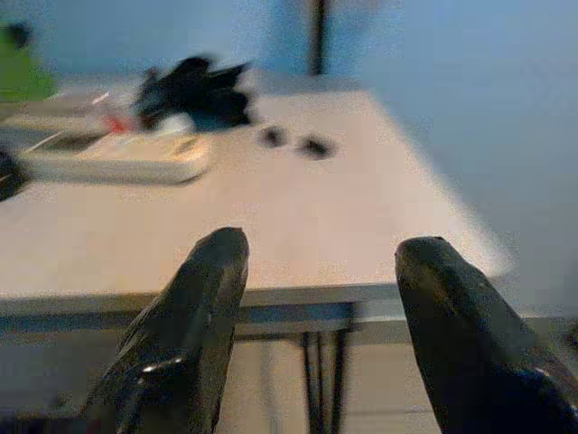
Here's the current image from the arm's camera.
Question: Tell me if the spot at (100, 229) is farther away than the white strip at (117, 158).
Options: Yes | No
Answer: No

